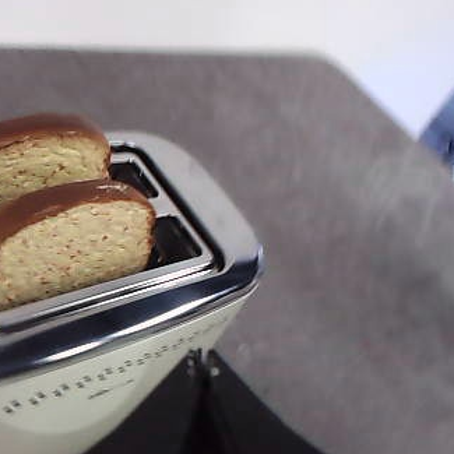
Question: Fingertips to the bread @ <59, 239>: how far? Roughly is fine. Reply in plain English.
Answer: 211 millimetres from the fingertips.

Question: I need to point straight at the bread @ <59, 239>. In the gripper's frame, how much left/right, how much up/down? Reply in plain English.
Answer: It's 74 millimetres left and 41 millimetres down.

